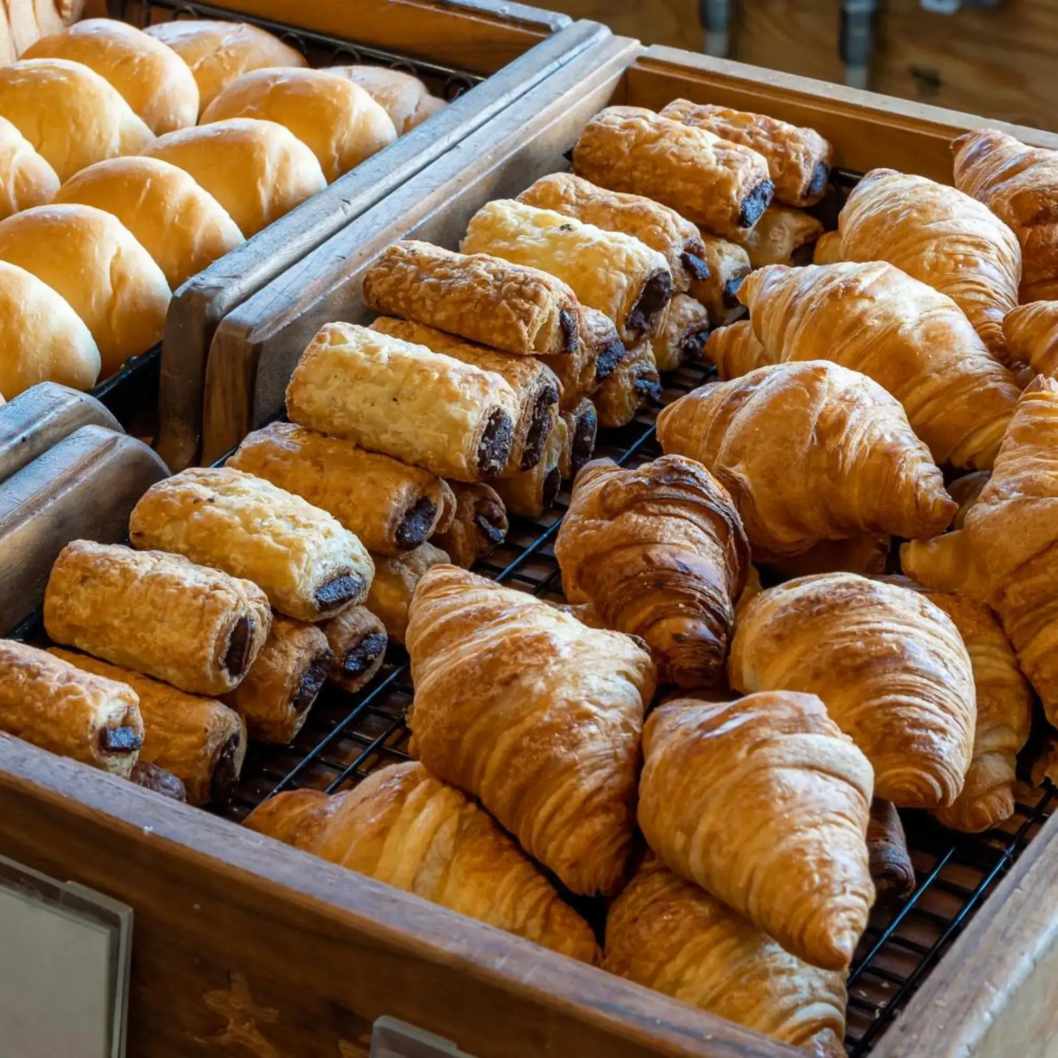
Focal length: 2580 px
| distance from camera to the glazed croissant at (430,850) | 0.906 m |
